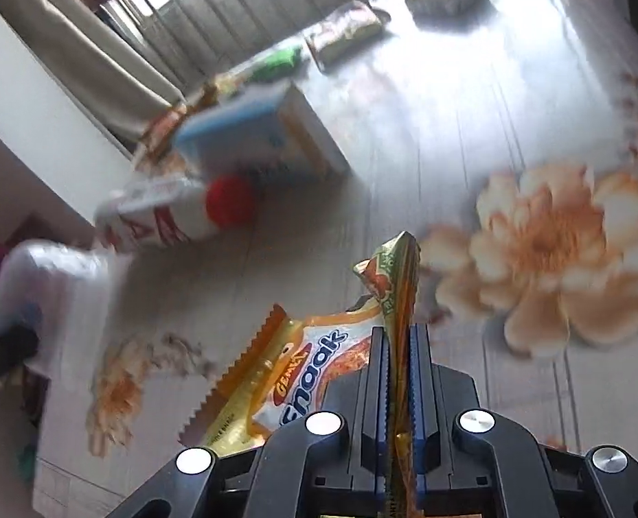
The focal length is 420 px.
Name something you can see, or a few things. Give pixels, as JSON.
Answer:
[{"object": "orange Enaak snack wrapper", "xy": [319, 370]}]

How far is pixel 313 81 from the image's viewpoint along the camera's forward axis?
47.1cm

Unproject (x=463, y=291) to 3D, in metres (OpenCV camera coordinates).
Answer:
(0.080, 0.019, 0.227)

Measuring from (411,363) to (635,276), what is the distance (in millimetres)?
149

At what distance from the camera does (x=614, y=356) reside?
15.8 centimetres

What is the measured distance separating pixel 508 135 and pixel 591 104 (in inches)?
2.58

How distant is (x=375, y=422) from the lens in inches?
3.36

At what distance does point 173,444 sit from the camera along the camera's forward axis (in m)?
0.303

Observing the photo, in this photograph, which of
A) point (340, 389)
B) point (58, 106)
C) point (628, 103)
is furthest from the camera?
point (58, 106)

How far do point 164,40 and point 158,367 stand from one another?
2.268m

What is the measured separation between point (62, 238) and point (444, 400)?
50.15 inches

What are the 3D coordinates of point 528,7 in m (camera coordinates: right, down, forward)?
(0.198, -0.254, 0.330)

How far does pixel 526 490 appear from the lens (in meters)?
0.057

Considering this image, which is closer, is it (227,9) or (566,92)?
(566,92)

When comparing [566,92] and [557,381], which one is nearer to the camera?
[557,381]

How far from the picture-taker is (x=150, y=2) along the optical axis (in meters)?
1.865

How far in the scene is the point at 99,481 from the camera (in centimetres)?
33.5

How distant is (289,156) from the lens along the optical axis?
322mm
